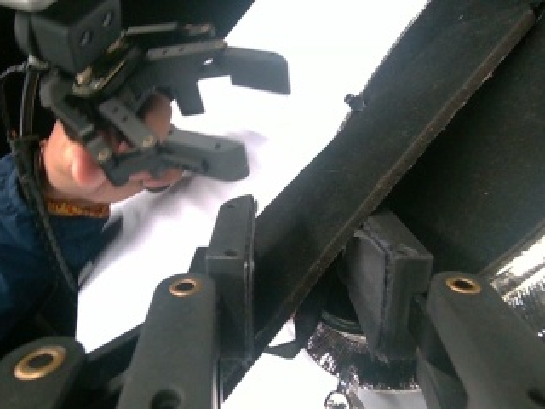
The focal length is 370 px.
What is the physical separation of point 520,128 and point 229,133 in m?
0.221

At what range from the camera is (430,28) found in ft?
0.475

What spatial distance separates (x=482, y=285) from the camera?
0.067 m

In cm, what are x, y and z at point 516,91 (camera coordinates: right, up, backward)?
(6.5, 3.0, -9.8)

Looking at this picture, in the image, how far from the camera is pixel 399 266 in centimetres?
7.1

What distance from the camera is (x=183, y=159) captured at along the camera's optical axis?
192 mm

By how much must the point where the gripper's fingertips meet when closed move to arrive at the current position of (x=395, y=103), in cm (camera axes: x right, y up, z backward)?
(3.0, 3.8, -0.2)

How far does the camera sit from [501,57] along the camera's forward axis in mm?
94

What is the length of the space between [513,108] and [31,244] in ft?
1.067

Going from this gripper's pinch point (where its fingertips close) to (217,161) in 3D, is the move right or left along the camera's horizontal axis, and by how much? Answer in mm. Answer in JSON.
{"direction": "left", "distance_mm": 36}

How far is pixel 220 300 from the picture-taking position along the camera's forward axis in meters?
0.071

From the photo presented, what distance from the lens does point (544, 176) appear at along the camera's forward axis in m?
0.087

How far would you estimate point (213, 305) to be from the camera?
6.3 cm

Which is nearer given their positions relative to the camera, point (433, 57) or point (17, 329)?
point (433, 57)

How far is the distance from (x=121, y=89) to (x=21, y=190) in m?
0.131

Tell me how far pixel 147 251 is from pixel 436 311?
23.8 centimetres

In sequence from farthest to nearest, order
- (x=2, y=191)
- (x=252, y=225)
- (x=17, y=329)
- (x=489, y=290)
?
(x=17, y=329)
(x=2, y=191)
(x=252, y=225)
(x=489, y=290)

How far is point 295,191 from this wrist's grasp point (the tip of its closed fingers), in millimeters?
10

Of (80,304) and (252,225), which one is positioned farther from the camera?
(80,304)

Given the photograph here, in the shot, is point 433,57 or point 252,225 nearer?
point 252,225

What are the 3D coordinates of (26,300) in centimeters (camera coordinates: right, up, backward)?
(-21.2, -8.3, -31.4)

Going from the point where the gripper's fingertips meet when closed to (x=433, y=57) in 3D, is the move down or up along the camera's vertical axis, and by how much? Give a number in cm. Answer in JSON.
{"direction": "up", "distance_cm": 5.5}

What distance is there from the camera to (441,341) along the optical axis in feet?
0.206

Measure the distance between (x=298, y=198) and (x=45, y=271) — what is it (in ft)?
0.950

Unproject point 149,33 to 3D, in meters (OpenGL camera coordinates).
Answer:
(-0.080, 0.112, -0.239)

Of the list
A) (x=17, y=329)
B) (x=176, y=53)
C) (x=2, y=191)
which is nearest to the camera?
(x=176, y=53)

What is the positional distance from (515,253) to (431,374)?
0.036 meters
